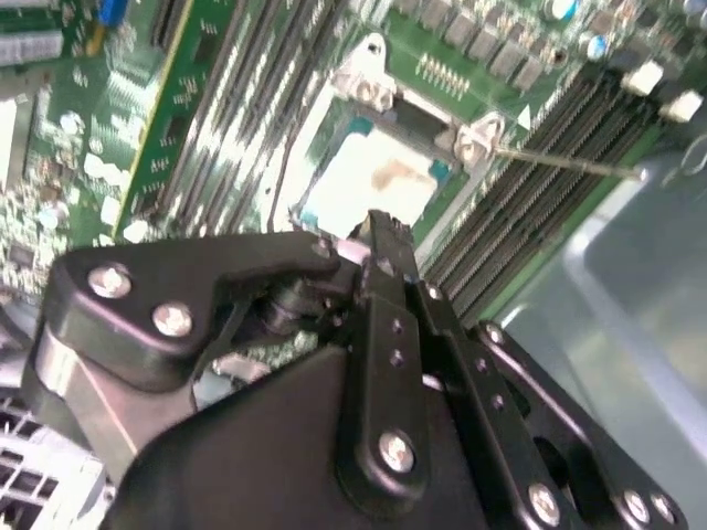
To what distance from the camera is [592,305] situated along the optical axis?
176 millimetres

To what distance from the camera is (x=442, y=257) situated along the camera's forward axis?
206 mm

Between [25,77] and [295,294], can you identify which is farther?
[25,77]

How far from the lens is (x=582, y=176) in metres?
0.184

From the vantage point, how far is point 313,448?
0.210ft

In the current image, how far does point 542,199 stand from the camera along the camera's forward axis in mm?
190

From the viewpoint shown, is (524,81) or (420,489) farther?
(524,81)

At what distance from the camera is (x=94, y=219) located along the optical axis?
0.199m

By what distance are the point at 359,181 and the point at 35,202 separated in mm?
146

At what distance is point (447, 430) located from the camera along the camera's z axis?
0.082m

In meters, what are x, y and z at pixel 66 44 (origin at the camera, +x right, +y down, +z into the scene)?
(-0.091, -0.069, 0.138)

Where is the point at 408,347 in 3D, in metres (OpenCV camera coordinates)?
(0.011, 0.017, 0.088)

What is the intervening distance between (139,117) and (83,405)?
14.2cm

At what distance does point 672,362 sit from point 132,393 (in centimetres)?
15.6

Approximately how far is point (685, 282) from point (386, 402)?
13.4 centimetres

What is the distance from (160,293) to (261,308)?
0.037 meters

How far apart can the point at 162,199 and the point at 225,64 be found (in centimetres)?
6.2

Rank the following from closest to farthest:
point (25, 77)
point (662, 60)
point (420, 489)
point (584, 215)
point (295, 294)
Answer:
point (420, 489) → point (295, 294) → point (25, 77) → point (662, 60) → point (584, 215)

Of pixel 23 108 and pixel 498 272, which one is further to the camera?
pixel 498 272

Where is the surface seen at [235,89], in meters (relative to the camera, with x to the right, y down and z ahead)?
(-0.044, -0.066, 0.167)

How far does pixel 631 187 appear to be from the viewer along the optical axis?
185 mm

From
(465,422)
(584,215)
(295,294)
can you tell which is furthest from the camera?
(584,215)

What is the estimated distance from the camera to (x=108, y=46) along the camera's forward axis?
0.528 feet
